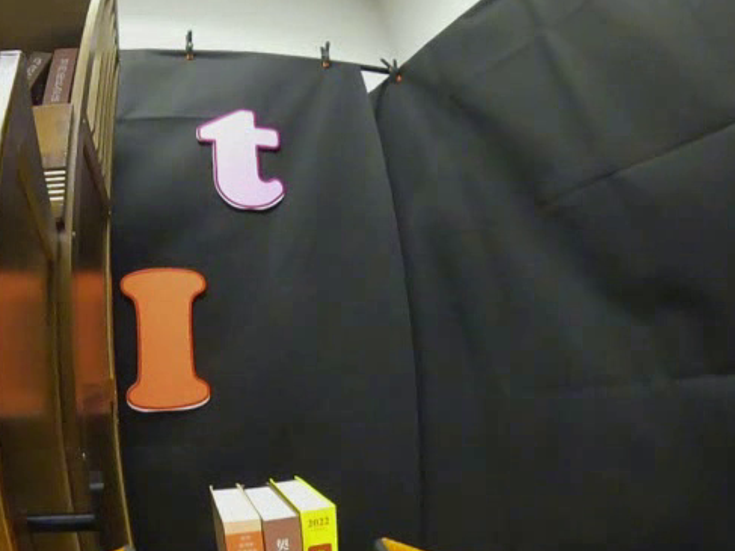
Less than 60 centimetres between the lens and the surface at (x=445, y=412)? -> nope
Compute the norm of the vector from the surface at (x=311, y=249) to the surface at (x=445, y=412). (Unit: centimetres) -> ~53.8 centimetres
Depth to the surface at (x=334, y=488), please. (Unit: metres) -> ~1.002 metres
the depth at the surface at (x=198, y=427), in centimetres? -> ~92.3 centimetres
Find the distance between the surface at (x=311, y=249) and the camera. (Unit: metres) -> ~1.144 metres
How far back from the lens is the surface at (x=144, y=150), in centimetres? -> ~103.5 centimetres
